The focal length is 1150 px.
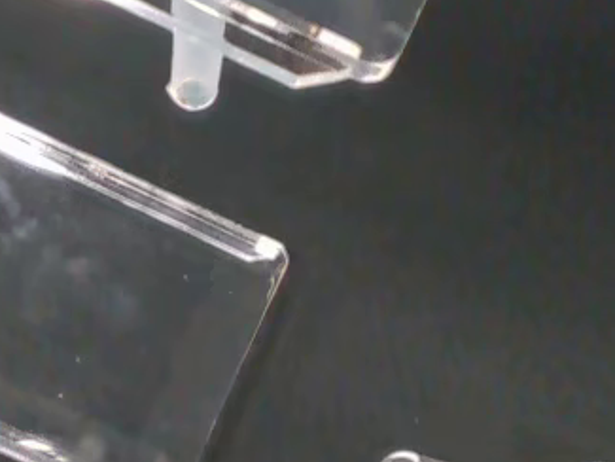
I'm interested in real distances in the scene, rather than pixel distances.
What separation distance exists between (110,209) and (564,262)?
15.3cm

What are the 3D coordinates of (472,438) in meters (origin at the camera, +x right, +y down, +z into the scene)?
(0.050, 0.063, 0.351)

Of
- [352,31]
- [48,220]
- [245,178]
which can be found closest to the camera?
[352,31]

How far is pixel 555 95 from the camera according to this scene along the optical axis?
1.418 feet

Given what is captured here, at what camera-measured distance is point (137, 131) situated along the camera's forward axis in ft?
1.236

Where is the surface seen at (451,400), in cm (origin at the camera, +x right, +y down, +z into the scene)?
(4.4, 5.2, 35.6)

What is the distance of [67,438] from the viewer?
31.8 cm

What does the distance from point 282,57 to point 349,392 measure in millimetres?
193

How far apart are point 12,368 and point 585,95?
23.5 centimetres

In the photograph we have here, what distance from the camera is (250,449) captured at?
33.1 centimetres

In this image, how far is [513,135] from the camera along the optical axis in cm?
41.7

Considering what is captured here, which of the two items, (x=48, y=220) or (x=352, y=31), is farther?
(x=48, y=220)

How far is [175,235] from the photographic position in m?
0.359

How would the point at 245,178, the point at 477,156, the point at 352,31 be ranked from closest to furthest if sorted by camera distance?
the point at 352,31
the point at 245,178
the point at 477,156

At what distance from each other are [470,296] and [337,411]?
0.064 metres

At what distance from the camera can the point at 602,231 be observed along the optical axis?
0.405 meters

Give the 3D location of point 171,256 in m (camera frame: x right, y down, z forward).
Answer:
(-0.042, 0.008, 0.355)

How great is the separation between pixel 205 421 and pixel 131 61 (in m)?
0.131

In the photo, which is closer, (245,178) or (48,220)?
(48,220)

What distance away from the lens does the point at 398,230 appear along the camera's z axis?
15.11 inches

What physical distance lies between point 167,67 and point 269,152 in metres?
0.046

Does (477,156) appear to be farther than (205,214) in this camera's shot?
Yes

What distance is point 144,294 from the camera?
0.346 meters
